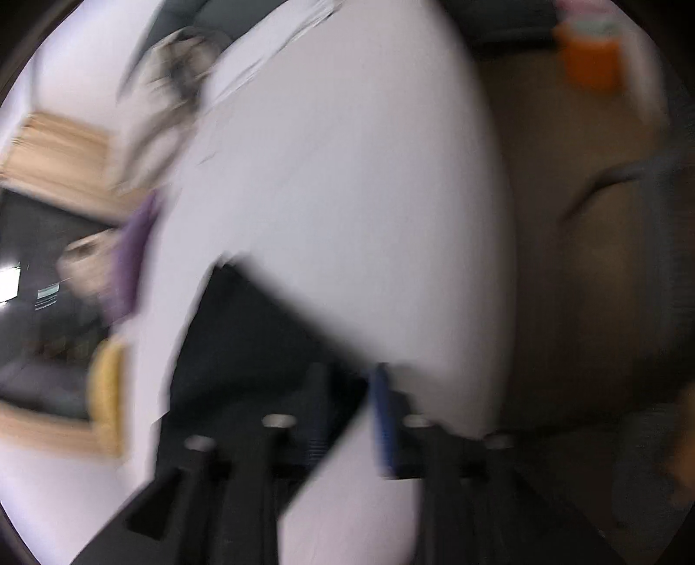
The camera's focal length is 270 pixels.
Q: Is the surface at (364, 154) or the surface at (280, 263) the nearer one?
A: The surface at (364, 154)
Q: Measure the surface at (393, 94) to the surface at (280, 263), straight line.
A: 7.7 in
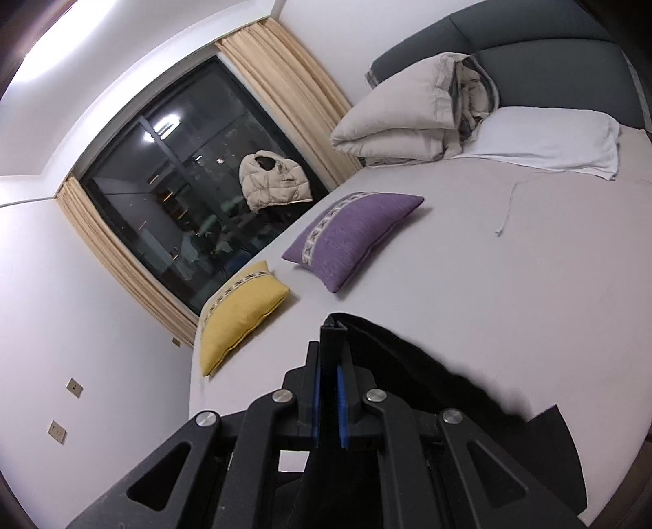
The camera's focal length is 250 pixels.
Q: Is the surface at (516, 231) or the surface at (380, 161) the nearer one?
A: The surface at (516, 231)
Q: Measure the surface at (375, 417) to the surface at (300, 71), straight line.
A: 106.4 in
